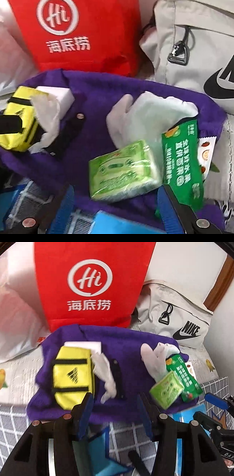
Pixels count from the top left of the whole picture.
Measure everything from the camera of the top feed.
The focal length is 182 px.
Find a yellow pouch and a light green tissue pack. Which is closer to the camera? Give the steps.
Yellow pouch: at (29, 113), depth ≈ 26.1 cm
Light green tissue pack: at (127, 174), depth ≈ 18.9 cm
Compare the depths: 18.9 < 26.1
Answer: light green tissue pack
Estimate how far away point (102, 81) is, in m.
0.31
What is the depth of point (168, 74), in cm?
26.5
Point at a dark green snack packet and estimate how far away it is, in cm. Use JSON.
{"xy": [183, 162], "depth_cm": 18.7}
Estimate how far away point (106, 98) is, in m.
0.31
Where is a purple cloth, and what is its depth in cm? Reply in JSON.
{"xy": [100, 106], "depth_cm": 30.2}
